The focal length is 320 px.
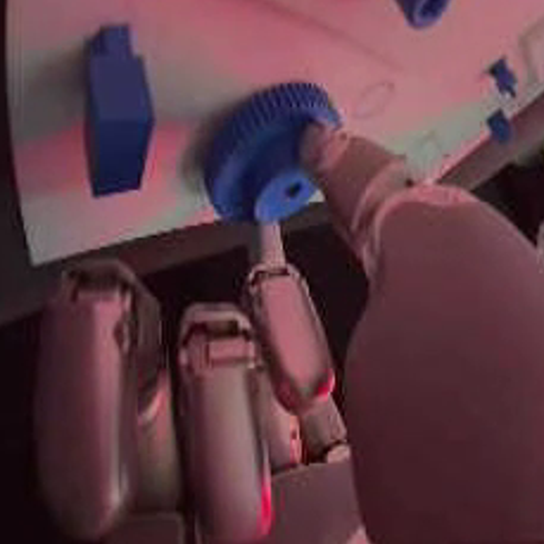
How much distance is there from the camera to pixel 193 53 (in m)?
0.08

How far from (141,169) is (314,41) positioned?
63mm

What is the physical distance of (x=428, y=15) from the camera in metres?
0.06

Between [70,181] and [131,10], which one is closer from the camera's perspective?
[131,10]

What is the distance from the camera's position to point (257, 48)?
0.09m

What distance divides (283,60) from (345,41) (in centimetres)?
2.2

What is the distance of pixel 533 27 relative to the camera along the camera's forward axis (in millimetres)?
122

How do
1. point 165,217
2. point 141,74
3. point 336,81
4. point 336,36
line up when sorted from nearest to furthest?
point 141,74 → point 336,36 → point 336,81 → point 165,217

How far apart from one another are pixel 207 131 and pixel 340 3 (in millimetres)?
59

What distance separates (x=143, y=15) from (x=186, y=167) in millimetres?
62

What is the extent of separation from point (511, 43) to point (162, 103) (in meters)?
0.18

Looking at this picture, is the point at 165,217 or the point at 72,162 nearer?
the point at 72,162

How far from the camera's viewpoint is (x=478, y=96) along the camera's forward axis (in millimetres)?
187

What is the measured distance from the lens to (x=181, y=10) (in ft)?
0.23

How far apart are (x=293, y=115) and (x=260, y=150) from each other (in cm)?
1.7

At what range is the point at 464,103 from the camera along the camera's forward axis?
0.19 m

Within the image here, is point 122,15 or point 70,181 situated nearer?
point 122,15

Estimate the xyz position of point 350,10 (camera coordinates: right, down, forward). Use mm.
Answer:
(19, -61, 79)

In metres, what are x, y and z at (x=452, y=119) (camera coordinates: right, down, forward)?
(0.132, -0.094, 0.205)

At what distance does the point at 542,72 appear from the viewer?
0.17m

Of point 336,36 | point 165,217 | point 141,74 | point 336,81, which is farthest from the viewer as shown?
point 165,217

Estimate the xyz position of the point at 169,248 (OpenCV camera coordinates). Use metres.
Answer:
(-0.064, -0.012, 0.199)

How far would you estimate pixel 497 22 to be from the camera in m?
0.11
